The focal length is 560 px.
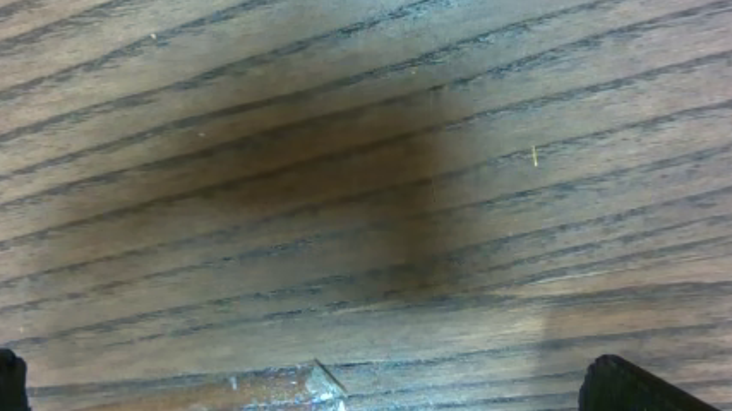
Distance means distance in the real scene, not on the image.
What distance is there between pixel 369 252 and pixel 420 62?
40mm

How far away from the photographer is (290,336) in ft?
0.392

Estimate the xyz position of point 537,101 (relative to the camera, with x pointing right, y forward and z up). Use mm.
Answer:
(33, 111, 20)

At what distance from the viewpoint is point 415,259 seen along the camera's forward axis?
116 millimetres

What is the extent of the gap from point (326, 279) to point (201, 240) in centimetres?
2.8

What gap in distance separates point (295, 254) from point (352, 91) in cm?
3.5

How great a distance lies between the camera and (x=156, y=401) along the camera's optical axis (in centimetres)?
12.2

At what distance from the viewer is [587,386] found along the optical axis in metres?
0.100

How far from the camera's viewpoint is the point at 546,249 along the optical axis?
0.116 m

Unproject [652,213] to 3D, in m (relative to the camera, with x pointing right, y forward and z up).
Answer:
(0.056, 0.115, -0.001)

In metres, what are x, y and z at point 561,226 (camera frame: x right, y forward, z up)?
(0.039, 0.116, -0.004)

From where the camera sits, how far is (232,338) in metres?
0.119

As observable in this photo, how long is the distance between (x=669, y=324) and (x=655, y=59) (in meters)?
0.054

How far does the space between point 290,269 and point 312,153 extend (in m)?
0.025

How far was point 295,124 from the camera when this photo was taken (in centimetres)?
11.1

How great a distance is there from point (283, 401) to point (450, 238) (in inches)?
2.00

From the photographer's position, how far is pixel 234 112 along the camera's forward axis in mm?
110

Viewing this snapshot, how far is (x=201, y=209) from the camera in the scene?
0.114m
